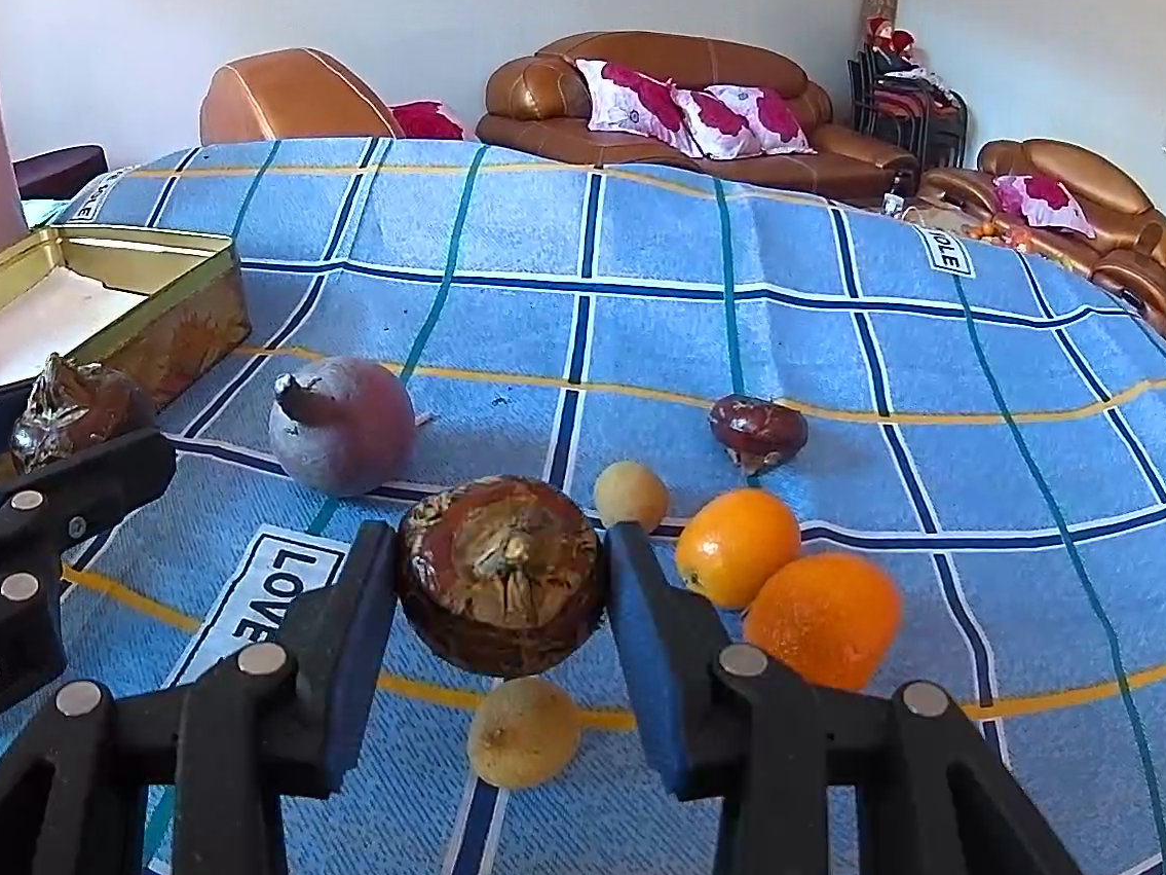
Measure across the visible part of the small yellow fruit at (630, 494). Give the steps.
True size ≈ 2.4 cm
Edge pixels: (595, 492), (668, 498)
Size in pixels = √((668 − 595)² + (498 − 492)²) = 73 px
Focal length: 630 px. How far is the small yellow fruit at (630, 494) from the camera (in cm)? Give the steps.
Distance = focal length × true size / size in pixels = 630 × 2.4 / 73 = 20.7 cm
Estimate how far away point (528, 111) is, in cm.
232.2
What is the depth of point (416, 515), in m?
0.116
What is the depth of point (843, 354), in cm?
28.5
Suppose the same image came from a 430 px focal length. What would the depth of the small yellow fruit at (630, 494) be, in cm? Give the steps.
Distance = focal length × true size / size in pixels = 430 × 2.4 / 73 = 14.1 cm
